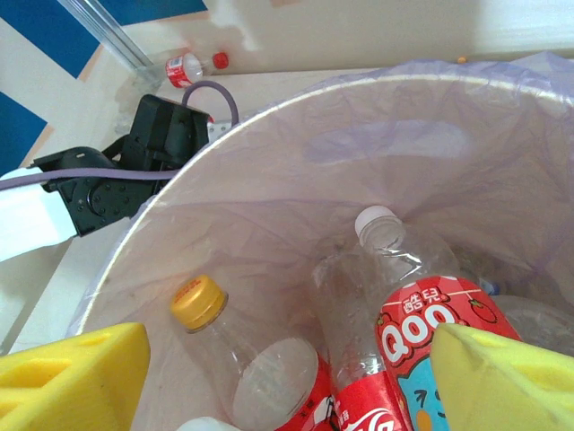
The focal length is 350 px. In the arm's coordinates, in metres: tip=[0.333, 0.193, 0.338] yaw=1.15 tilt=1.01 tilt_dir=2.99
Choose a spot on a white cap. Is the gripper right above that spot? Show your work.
White cap: pixel (378, 211)
Where the gripper would land: (375, 374)
Offset right in the picture ≈ 0.013 m
Offset up in the picture ≈ 0.101 m
Picture right, in the arm's axes = (cos(yaw), sin(yaw)) = (cos(1.15), sin(1.15)) = (0.408, 0.913)
Picture up, in the arm's axes = (-sin(yaw), cos(yaw)) = (-0.913, 0.408)
Move = offset right · picture right + offset up · picture up = 0.013 · (0.408, 0.913) + 0.101 · (-0.913, 0.408) = (-0.087, 0.053) m
New position = tip + move = (0.333, 0.193) + (-0.087, 0.053) = (0.246, 0.246) m
Distance to move = √((-0.087)² + 0.053²) = 0.102 m
Lined up (within 0.02 m)? 0.102 ≥ 0.02, so no
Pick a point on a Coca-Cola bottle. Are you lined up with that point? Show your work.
Coca-Cola bottle: pixel (365, 400)
Where the gripper would land: (375, 374)
Offset right in the picture ≈ -0.006 m
Offset up in the picture ≈ -0.013 m
Picture right, in the arm's axes = (cos(yaw), sin(yaw)) = (cos(1.15), sin(1.15)) = (0.408, 0.913)
Picture up, in the arm's axes = (-sin(yaw), cos(yaw)) = (-0.913, 0.408)
Move = offset right · picture right + offset up · picture up = -0.006 · (0.408, 0.913) + (-0.013) · (-0.913, 0.408) = (0.009, -0.011) m
New position = tip + move = (0.333, 0.193) + (0.009, -0.011) = (0.342, 0.182) m
Distance to move = √(0.009² + (-0.011)²) = 0.014 m
Lined up (within 0.02 m)? 0.014 < 0.02, so yes
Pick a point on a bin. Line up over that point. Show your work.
Bin: pixel (461, 147)
Where the gripper would land: (375, 374)
Offset right in the picture ≈ 0.063 m
Offset up in the picture ≈ 0.094 m
Picture right, in the arm's axes = (cos(yaw), sin(yaw)) = (cos(1.15), sin(1.15)) = (0.408, 0.913)
Picture up, in the arm's axes = (-sin(yaw), cos(yaw)) = (-0.913, 0.408)
Move = offset right · picture right + offset up · picture up = 0.063 · (0.408, 0.913) + 0.094 · (-0.913, 0.408) = (-0.060, 0.096) m
New position = tip + move = (0.333, 0.193) + (-0.060, 0.096) = (0.273, 0.289) m
Distance to move = √((-0.060)² + 0.096²) = 0.113 m
Lined up already (within 0.02 m)? 0.113 ≥ 0.02, so no
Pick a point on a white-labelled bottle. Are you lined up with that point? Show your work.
White-labelled bottle: pixel (267, 374)
Where the gripper would land: (375, 374)
Offset right in the picture ≈ -0.066 m
Offset up in the picture ≈ 0.001 m
Picture right, in the arm's axes = (cos(yaw), sin(yaw)) = (cos(1.15), sin(1.15)) = (0.408, 0.913)
Picture up, in the arm's axes = (-sin(yaw), cos(yaw)) = (-0.913, 0.408)
Move = offset right · picture right + offset up · picture up = -0.066 · (0.408, 0.913) + 0.001 · (-0.913, 0.408) = (-0.028, -0.060) m
New position = tip + move = (0.333, 0.193) + (-0.028, -0.060) = (0.305, 0.133) m
Distance to move = √((-0.028)² + (-0.060)²) = 0.066 m
Lined up (within 0.02 m)? 0.066 ≥ 0.02, so no
